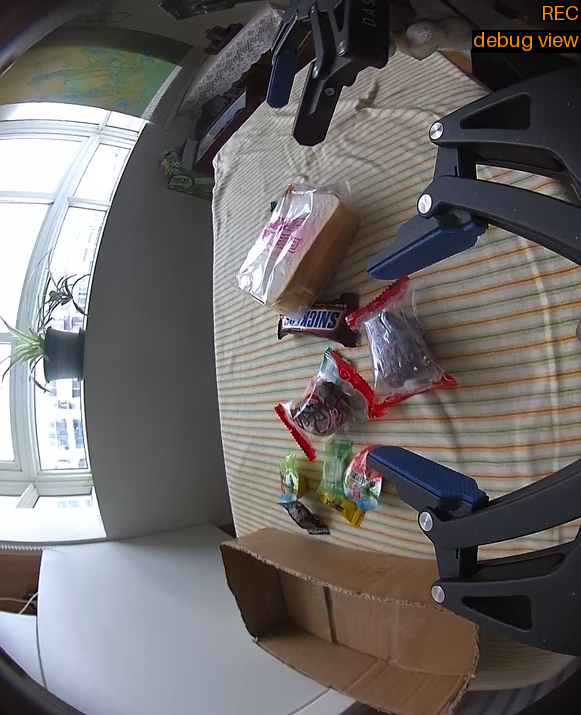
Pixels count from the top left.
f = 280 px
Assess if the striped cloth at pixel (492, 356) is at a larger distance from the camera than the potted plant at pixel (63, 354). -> no
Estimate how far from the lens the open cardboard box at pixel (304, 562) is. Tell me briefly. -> Around 17.0 cm.
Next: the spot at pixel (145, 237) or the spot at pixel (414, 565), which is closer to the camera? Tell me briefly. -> Closer: the spot at pixel (414, 565)
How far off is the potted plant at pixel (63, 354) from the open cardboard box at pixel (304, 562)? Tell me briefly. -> approx 70.7 cm
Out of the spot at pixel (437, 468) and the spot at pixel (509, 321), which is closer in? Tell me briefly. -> Should be the spot at pixel (437, 468).
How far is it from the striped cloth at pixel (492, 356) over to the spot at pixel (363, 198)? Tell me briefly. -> Close to 15.9 cm.
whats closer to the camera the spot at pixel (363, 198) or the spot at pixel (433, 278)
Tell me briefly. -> The spot at pixel (433, 278), it seems.
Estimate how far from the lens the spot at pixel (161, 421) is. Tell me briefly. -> Its depth is about 66.0 cm.
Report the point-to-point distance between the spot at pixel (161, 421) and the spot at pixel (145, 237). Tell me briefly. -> They're about 55.3 cm apart.
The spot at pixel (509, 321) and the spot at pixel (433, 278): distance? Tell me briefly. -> ~5.7 cm
